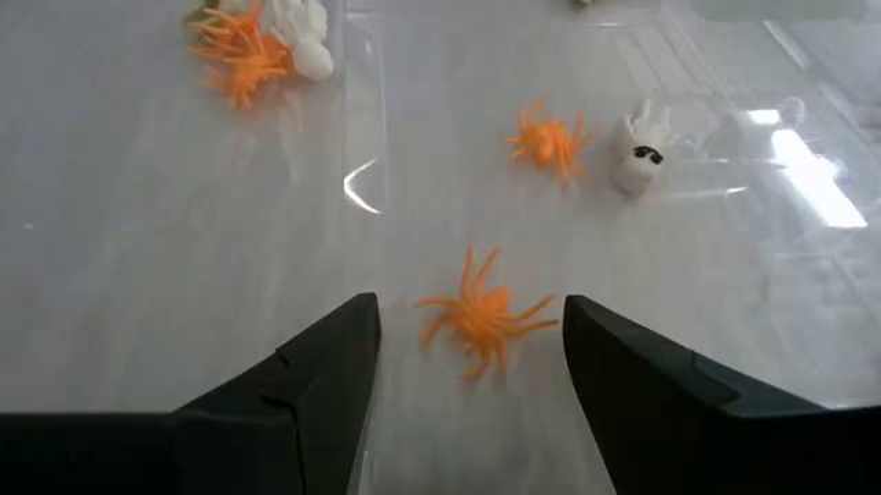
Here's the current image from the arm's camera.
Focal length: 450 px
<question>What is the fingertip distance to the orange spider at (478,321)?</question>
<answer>0.1 in.</answer>
